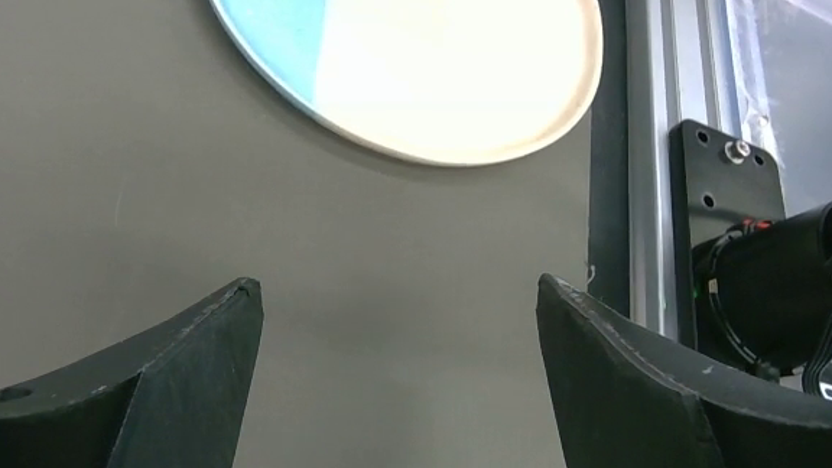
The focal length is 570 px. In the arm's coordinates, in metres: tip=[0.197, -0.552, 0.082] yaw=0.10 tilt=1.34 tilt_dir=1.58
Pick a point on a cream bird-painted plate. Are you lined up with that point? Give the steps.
Cream bird-painted plate: at (445, 49)
Going straight down, the gripper lands at: (338, 342)
Error right in the image ≈ 0.042 m
Error up in the image ≈ 0.139 m
Image right, in the arm's axes = (cos(yaw), sin(yaw)) = (cos(0.10), sin(0.10)) = (0.995, 0.100)
Image up, in the arm's axes = (-sin(yaw), cos(yaw)) = (-0.100, 0.995)
Move = error right · image right + error up · image up = 0.042 · (0.995, 0.100) + 0.139 · (-0.100, 0.995) = (0.028, 0.143) m
New position = tip + move = (0.197, -0.552) + (0.028, 0.143) = (0.225, -0.409) m
Length of the move = √(0.028² + 0.143²) = 0.146 m
Lined up (within 0.02 m)? 0.146 ≥ 0.02, so no
